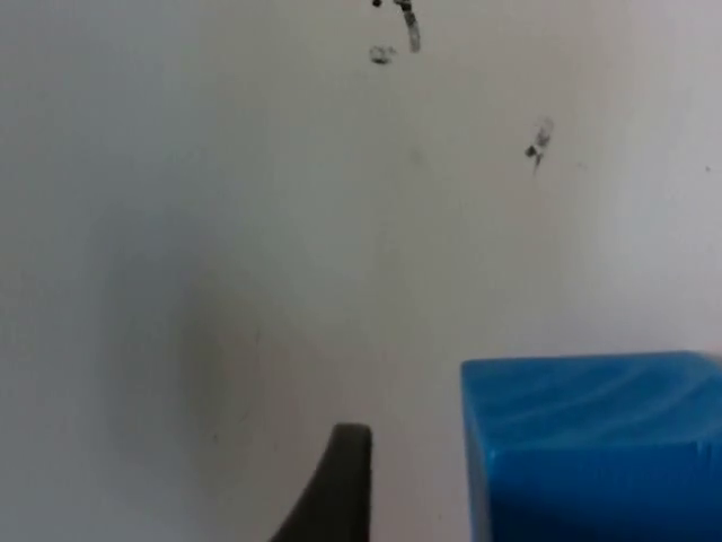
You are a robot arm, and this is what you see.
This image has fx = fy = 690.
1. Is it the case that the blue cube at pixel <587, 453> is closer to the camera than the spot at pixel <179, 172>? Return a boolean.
True
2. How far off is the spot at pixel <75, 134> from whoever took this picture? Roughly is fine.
16 cm.
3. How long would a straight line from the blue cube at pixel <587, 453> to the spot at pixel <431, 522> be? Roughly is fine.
7 cm.
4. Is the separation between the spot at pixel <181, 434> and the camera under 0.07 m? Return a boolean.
False
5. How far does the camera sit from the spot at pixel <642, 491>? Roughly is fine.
10 cm.
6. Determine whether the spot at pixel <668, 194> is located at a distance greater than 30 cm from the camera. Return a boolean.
False
